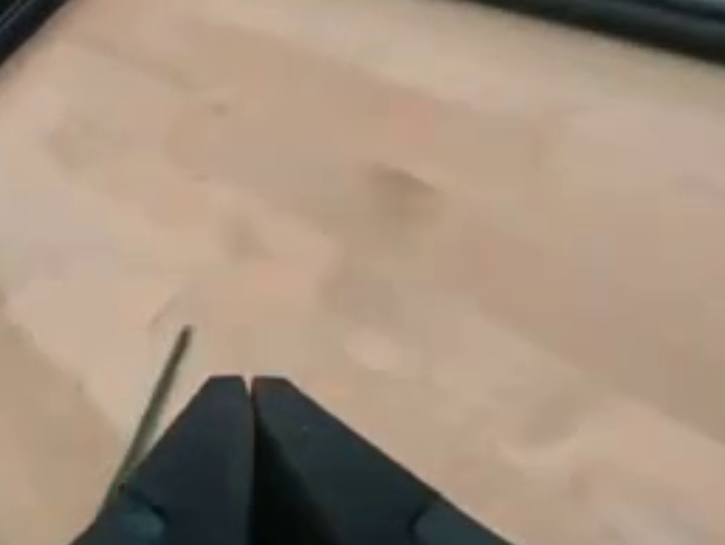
Find the depth of pixel (289, 323). -> ~43.6 centimetres
Compute the depth of pixel (396, 376) in camera coordinates. -> ~40.4 centimetres
Compare the depth of pixel (695, 422) and pixel (69, 139); which is closer to the camera? -> Pixel (695, 422)
Distance of pixel (692, 264) from the lens? -> ~39.4 centimetres
Which has the larger depth value, pixel (345, 204) or pixel (433, 365)? -> Pixel (345, 204)
